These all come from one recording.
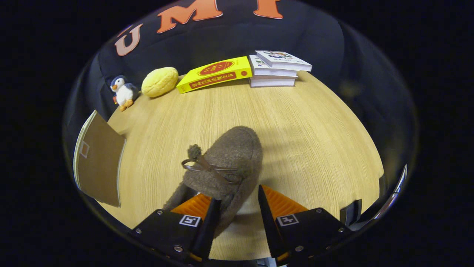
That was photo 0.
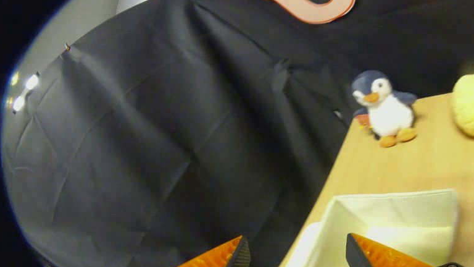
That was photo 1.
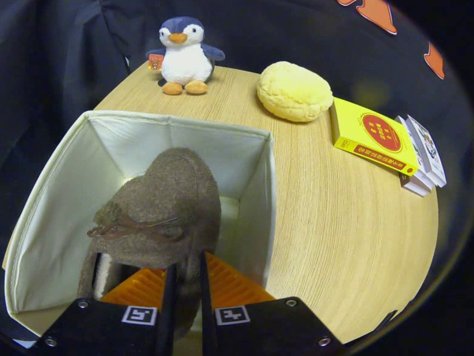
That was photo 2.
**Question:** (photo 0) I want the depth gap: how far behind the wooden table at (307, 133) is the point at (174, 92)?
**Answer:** About 15.6 centimetres

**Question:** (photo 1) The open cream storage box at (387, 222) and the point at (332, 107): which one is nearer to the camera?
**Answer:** The open cream storage box at (387, 222)

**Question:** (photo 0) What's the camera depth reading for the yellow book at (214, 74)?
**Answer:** About 31.3 centimetres

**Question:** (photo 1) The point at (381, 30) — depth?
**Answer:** About 45.2 centimetres

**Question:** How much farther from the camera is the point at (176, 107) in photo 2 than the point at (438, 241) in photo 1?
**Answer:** 26.4 centimetres

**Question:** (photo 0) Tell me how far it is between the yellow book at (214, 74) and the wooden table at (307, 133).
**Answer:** About 31.5 centimetres

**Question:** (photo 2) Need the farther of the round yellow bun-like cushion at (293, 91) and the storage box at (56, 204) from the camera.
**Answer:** The round yellow bun-like cushion

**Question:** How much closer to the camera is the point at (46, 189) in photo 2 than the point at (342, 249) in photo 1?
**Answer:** 12.4 centimetres

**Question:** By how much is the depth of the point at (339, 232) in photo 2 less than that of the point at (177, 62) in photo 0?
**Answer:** 14.9 centimetres

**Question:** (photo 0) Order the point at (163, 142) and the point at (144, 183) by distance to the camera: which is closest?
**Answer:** The point at (144, 183)

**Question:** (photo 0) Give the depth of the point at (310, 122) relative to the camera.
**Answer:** About 25.3 centimetres

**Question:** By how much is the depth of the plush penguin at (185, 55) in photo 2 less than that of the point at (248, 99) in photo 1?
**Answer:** 59.0 centimetres

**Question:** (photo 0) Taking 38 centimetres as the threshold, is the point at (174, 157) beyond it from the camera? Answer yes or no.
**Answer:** No

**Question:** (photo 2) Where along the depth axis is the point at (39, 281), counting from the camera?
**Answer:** About 10.0 centimetres

